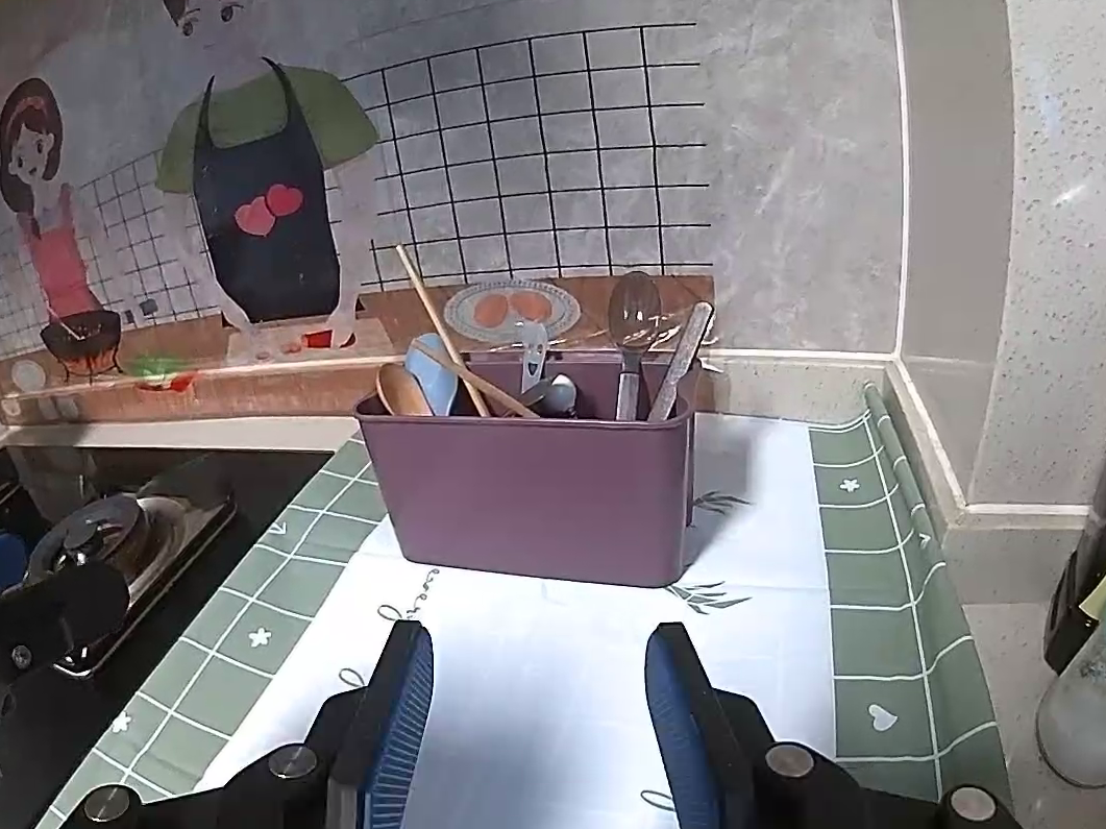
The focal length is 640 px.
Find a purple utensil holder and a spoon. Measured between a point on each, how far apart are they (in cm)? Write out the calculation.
Purple utensil holder: at (514, 496), depth ≈ 34.9 cm
Spoon: at (635, 299), depth ≈ 48.3 cm
Difference in the image plane ≈ 17.3 cm
Depth difference = 48.3 - 34.9 = 13.4 cm
Distance = sqrt(difference in the image plane^2 + depth difference^2) = sqrt(17.3^2 + 13.4^2) = 21.9 cm
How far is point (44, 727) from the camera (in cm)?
29.8
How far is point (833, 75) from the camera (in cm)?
34.5
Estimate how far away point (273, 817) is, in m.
0.066
